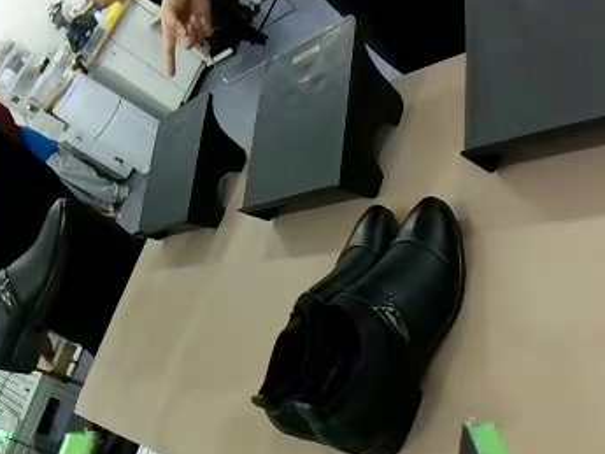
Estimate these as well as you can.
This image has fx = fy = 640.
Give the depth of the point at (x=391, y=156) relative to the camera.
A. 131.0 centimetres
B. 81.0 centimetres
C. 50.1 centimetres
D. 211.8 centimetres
B. 81.0 centimetres
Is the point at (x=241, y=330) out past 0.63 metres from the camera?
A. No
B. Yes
B. Yes
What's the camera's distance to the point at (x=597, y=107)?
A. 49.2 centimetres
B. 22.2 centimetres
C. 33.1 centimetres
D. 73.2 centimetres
A. 49.2 centimetres
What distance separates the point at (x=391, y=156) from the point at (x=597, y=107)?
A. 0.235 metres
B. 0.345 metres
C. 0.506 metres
B. 0.345 metres
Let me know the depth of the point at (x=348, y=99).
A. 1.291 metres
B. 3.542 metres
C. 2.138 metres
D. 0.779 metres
D. 0.779 metres
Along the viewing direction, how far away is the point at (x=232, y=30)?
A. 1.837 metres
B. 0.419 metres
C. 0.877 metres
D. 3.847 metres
D. 3.847 metres
